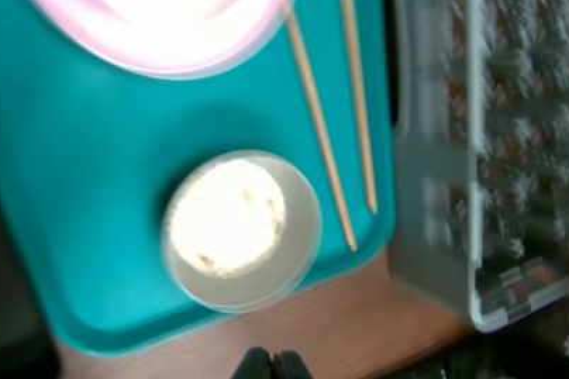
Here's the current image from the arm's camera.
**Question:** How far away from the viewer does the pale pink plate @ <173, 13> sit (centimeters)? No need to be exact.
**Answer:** 31

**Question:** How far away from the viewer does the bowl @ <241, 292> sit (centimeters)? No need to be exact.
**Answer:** 36

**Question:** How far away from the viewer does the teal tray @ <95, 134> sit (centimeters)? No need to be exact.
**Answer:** 32

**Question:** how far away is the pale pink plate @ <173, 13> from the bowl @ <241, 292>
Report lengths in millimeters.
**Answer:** 209

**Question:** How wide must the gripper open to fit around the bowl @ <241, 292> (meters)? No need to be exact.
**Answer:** 0.12

